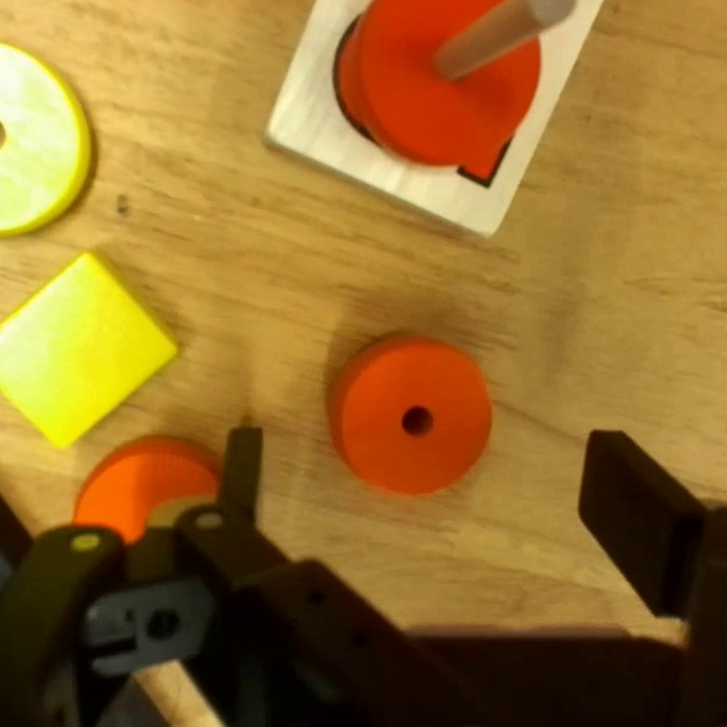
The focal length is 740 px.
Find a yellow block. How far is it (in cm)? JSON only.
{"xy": [74, 349], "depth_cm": 15.2}
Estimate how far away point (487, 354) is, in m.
0.179
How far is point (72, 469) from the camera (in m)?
0.173
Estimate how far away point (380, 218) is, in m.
0.169
